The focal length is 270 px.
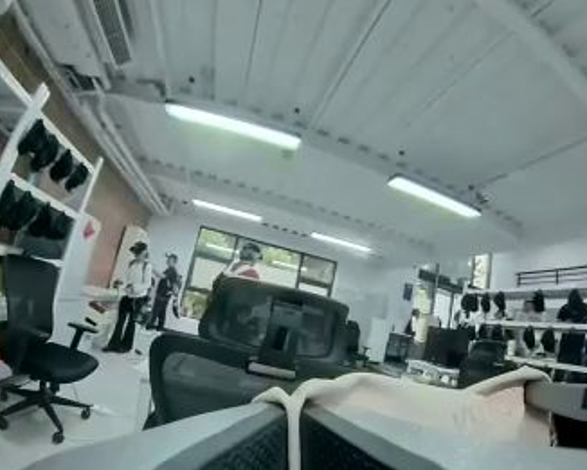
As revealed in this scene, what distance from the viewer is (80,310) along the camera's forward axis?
2.45 m

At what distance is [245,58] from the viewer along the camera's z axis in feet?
6.73

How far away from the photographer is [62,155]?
160.7cm

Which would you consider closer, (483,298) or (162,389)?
(162,389)

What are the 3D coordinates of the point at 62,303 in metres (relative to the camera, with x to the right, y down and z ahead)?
(-2.193, 0.601, 2.064)

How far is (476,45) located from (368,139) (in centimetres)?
141.0

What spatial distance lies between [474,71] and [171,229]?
5104 mm

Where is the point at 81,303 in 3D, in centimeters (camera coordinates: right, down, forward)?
(-233.1, 70.7, 248.9)

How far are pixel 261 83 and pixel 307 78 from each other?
1.377ft

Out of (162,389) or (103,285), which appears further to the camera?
(103,285)

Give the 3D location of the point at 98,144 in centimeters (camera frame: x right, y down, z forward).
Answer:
(-254.0, -122.9, 307.7)

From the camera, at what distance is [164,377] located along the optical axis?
47.9cm

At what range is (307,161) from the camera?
11.349 feet

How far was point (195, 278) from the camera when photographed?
489.1 cm

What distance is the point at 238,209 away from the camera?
4.86 m

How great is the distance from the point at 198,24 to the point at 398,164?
8.001 feet

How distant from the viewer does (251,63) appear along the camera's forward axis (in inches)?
82.60

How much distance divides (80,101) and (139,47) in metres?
0.83

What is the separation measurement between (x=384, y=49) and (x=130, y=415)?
3371 mm

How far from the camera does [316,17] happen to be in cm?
160.0

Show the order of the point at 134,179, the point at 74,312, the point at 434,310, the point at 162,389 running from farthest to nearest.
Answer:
the point at 434,310 → the point at 134,179 → the point at 74,312 → the point at 162,389

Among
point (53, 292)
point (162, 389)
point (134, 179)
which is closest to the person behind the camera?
point (162, 389)

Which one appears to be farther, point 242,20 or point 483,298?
point 483,298
